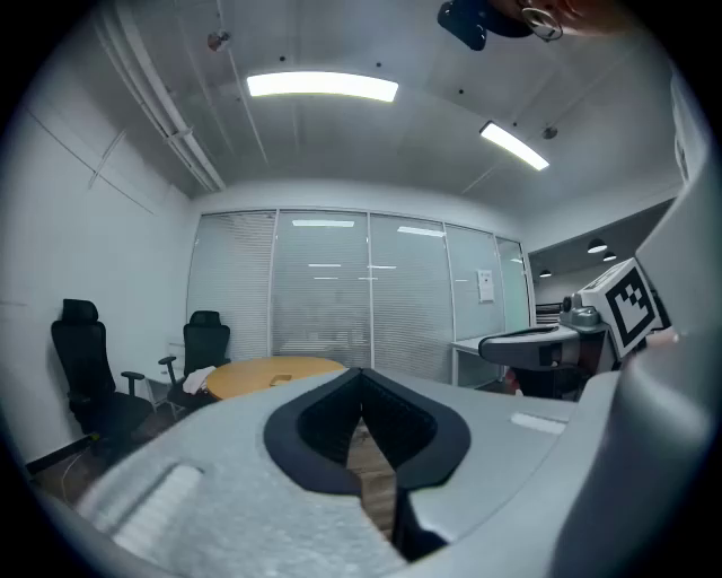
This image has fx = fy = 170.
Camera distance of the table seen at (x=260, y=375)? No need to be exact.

39 inches

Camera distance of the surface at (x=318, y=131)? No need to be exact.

77 inches

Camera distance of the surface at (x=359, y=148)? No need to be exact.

87 inches

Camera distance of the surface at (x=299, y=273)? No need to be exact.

71 inches

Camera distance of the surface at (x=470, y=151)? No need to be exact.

84 inches

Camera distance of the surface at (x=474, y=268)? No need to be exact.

90 inches

